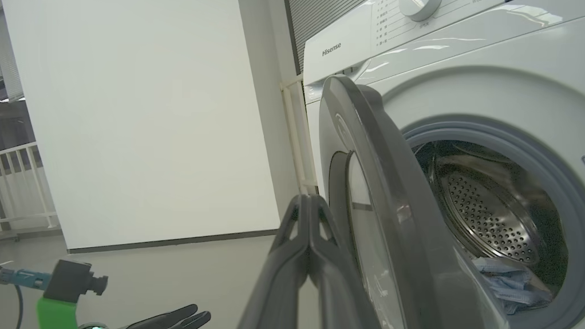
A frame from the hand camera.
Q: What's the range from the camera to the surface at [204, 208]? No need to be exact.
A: 169 centimeters
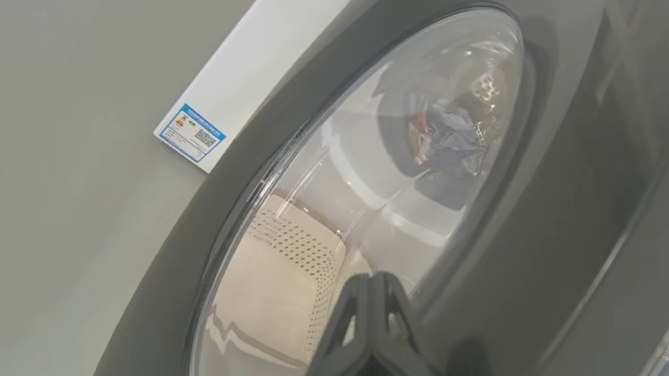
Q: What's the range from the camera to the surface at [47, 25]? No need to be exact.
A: 64 centimeters
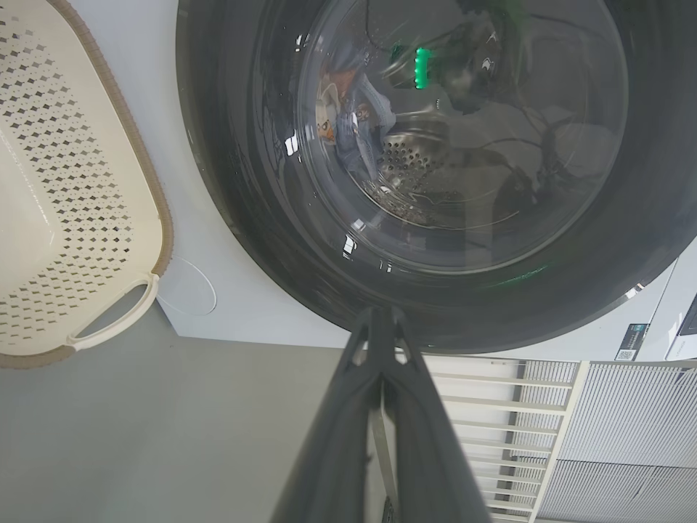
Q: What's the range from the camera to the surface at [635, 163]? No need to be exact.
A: 25 centimeters
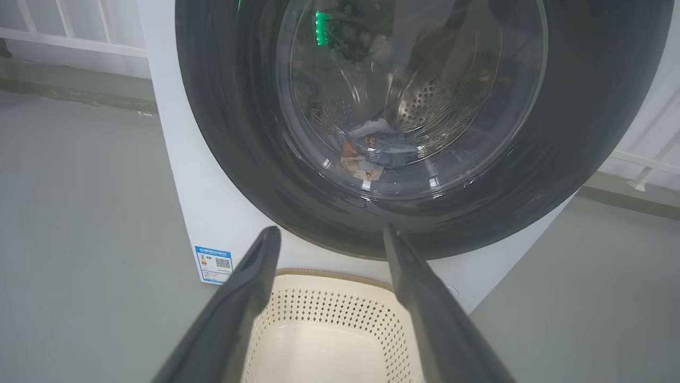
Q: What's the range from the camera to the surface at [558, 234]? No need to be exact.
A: 85 centimeters
